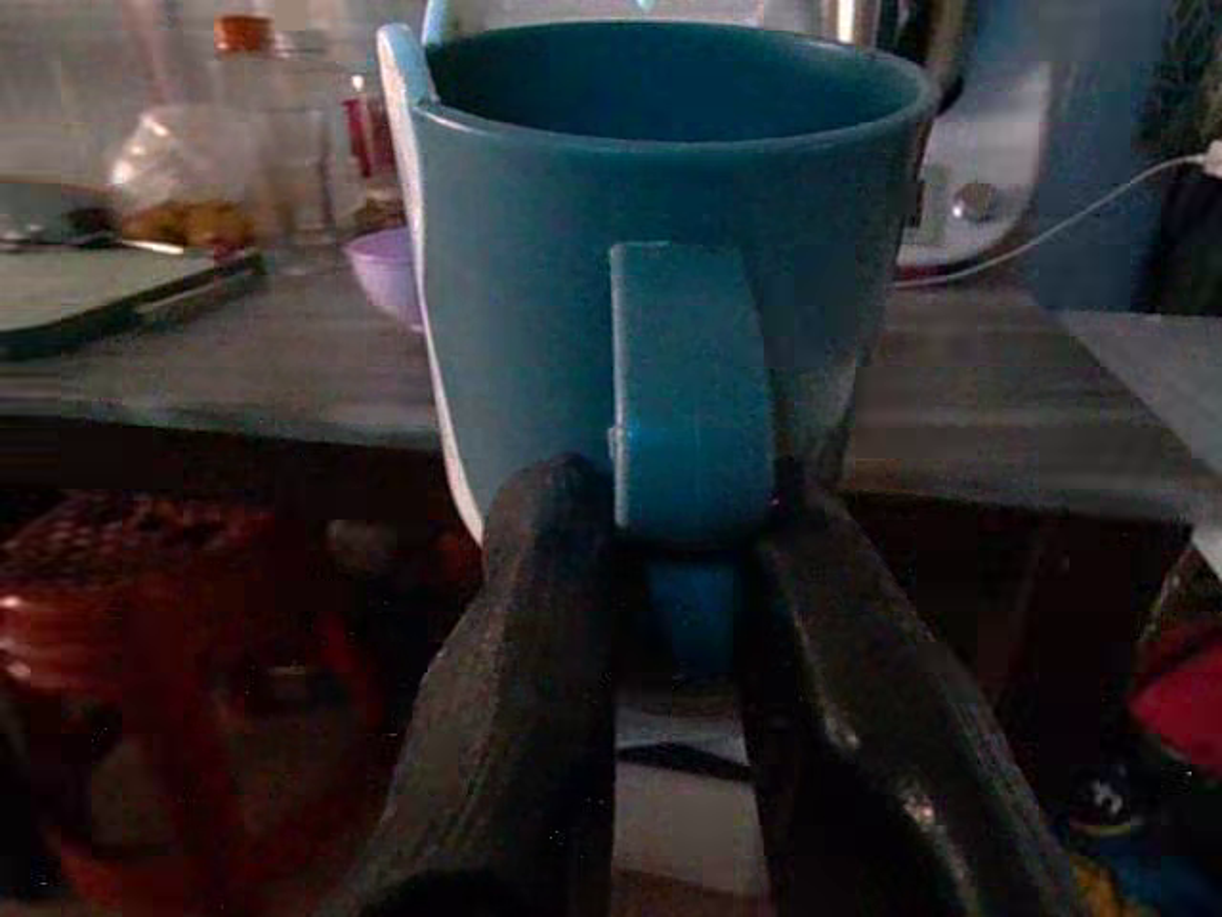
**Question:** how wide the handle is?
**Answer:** 15 millimeters

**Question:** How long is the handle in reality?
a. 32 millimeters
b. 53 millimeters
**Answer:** a.

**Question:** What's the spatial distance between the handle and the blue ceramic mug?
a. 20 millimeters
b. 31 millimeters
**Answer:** a.

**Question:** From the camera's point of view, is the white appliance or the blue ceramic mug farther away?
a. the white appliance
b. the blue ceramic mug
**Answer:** a.

